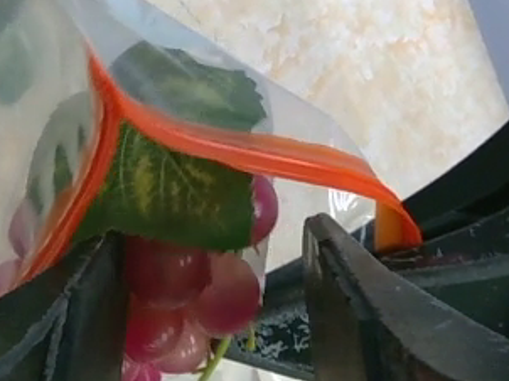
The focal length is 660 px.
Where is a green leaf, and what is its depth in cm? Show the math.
Pixel: (160, 194)
Opposite edges: (105, 183), (248, 242)
Apparent size = √((248 − 105)² + (242 − 183)²) = 155 px
Real size ≈ 3.1 cm
Depth = focal length × real size / apparent size = 660 × 3.1 / 155 = 13.2 cm
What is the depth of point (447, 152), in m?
0.625
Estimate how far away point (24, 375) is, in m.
0.071
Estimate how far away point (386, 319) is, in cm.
8.7
